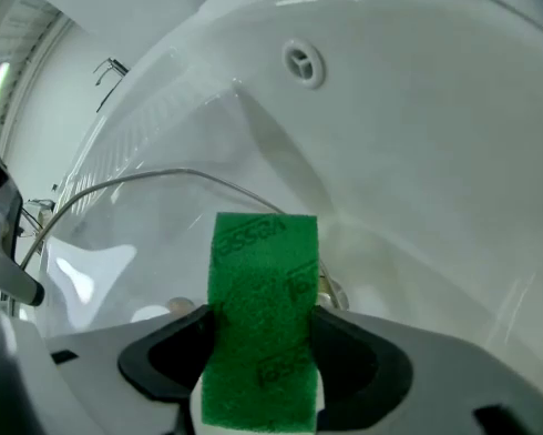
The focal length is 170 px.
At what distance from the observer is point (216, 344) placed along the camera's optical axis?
0.259 ft

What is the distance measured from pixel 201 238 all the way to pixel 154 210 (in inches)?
2.65

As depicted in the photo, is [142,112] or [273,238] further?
[142,112]

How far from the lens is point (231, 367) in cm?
7.6

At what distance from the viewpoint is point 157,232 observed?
6.79 inches

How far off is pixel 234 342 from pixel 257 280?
0.131 ft

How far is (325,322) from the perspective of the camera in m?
0.073

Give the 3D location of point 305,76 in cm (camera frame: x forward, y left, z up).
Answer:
(7.5, -1.9, 7.6)

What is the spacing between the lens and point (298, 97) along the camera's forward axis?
9.6 centimetres

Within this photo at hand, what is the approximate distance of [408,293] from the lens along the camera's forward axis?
3.66 inches

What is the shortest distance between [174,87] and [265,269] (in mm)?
290

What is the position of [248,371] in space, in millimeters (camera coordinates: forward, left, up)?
(76, 12, -91)

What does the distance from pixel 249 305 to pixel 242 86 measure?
18.8 cm

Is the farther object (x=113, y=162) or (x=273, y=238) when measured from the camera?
(x=113, y=162)

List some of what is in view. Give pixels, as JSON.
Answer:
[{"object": "glass", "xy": [135, 235]}]

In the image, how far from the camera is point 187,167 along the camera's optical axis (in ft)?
0.551

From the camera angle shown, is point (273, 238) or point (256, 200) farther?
point (256, 200)

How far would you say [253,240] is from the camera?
0.098 metres
